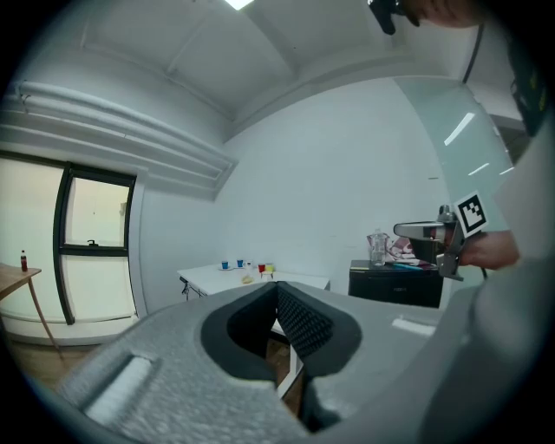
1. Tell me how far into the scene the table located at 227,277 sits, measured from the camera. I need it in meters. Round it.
1.01
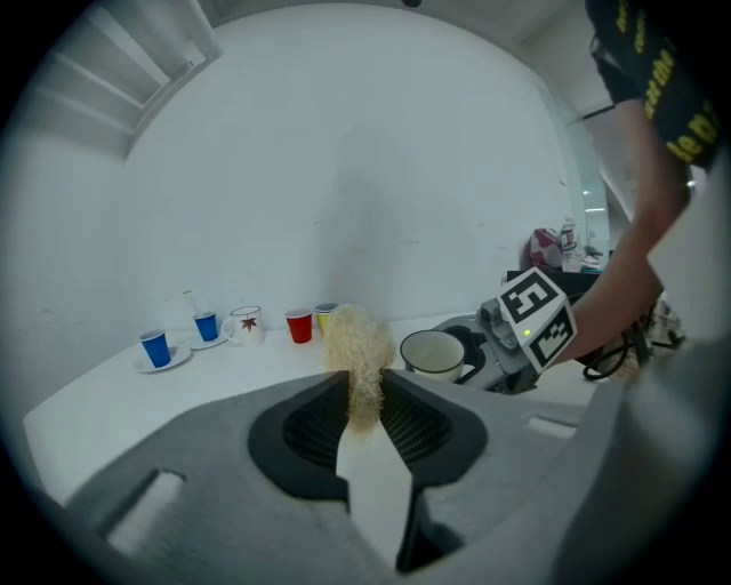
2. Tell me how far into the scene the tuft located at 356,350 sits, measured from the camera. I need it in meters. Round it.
0.12
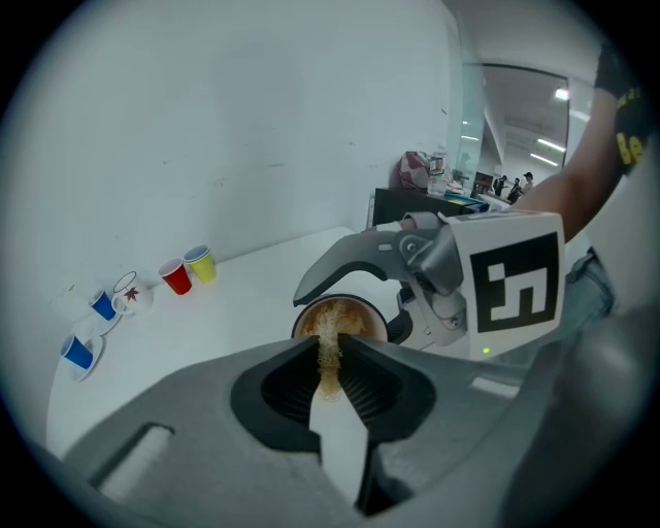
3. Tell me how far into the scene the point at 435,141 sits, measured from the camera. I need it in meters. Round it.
0.71
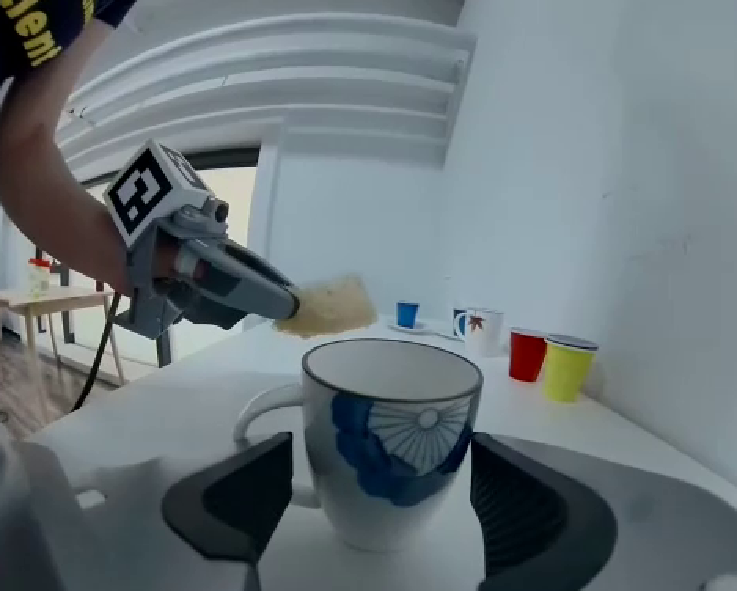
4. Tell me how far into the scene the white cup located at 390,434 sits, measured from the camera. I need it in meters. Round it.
0.05
